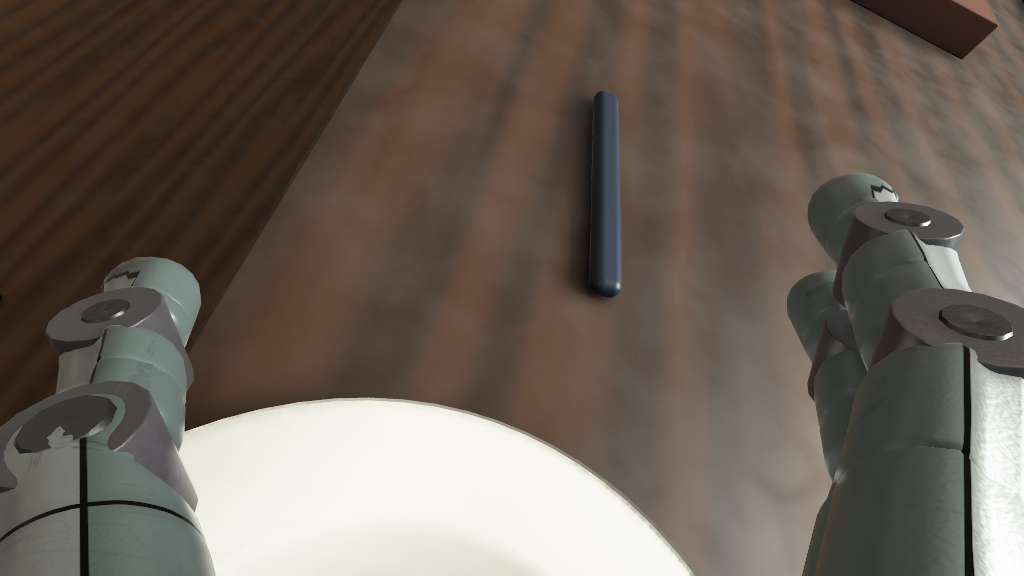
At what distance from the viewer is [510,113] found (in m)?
0.29

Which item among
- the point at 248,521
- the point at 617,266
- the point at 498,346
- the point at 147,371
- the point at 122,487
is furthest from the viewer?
the point at 617,266

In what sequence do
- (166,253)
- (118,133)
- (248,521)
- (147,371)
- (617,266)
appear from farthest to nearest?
(118,133), (166,253), (617,266), (248,521), (147,371)

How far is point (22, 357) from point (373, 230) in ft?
2.94

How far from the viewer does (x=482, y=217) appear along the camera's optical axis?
0.25 meters

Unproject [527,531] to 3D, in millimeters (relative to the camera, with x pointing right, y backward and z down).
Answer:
(5, -168, 71)

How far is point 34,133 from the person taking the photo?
1034mm

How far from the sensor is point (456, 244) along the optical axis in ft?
0.77

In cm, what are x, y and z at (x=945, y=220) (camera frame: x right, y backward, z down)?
(7.2, -9.6, -1.1)

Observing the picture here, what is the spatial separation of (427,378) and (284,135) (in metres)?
1.17

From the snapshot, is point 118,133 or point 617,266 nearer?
point 617,266

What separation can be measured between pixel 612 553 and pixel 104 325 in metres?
0.14

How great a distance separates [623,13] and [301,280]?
31.1cm

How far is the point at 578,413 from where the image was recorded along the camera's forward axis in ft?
0.69

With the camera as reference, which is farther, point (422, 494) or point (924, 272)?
point (422, 494)

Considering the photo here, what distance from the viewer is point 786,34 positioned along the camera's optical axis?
47.3 centimetres

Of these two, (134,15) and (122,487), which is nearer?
(122,487)

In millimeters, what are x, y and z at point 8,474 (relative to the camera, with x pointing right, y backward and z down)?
(-61, -69, 22)

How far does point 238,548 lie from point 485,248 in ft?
0.45

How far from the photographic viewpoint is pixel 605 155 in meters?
0.28

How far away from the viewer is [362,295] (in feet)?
0.68

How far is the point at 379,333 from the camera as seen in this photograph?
202 millimetres

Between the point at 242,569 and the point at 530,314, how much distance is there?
12.7 centimetres
